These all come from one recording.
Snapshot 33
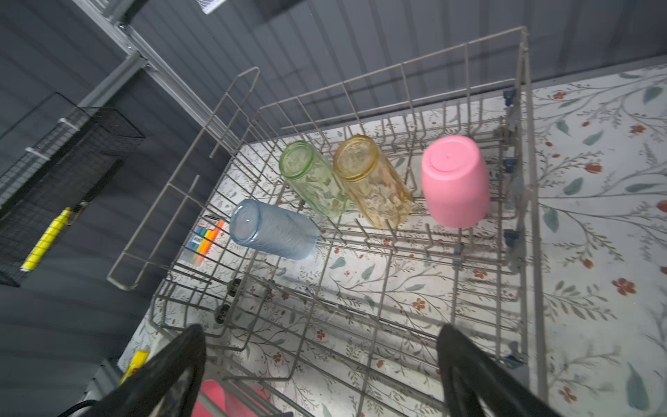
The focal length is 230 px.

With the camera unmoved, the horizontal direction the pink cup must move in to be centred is left.
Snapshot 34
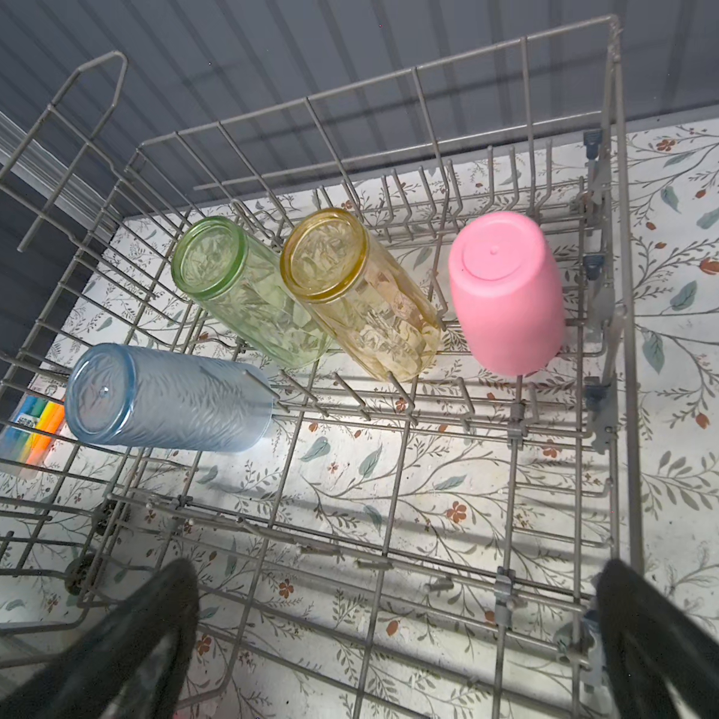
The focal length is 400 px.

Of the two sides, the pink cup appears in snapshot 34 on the right.
